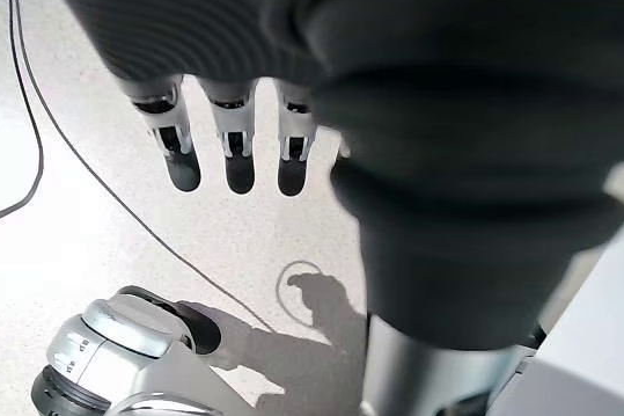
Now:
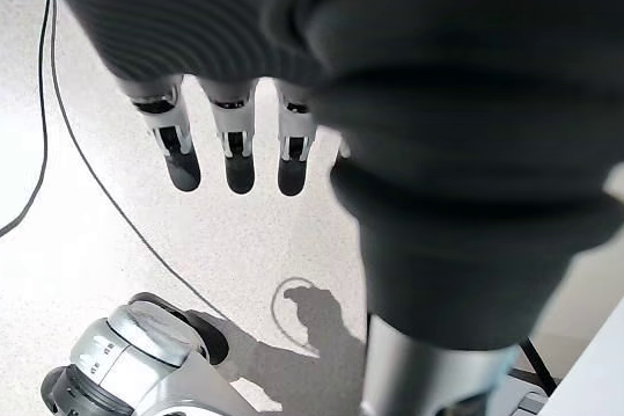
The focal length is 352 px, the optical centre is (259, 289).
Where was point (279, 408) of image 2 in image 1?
[279, 391]
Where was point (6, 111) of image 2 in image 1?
out of view
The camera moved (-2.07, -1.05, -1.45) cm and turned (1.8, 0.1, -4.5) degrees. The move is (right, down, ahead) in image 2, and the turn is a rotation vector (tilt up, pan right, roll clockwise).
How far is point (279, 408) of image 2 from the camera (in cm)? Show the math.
In image 1: (279, 391)
Lens distortion: small
With the camera's turn undone = (279, 391) rotated by (-1.8, -0.1, 4.5) degrees = (270, 404)
Disparity in x = 270 - 279 = -9 px, too small to triangulate
Estimated depth ≈ 69.0 cm
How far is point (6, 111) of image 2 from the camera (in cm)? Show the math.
In image 1: out of view, so can't triangulate
Estimated depth ≈ 57.7 cm
